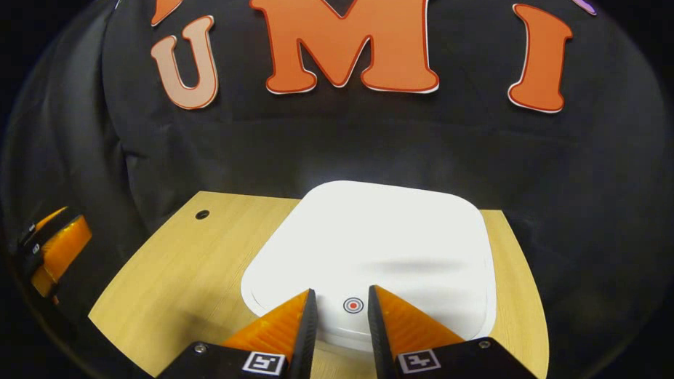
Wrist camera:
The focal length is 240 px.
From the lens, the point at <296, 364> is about 65 millimeters away.
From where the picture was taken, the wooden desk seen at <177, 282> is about 440 millimeters away.
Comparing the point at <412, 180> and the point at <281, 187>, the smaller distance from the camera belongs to the point at <412, 180>.
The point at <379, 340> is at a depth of 83 millimeters.
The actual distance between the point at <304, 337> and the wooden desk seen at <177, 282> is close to 559 millimeters.
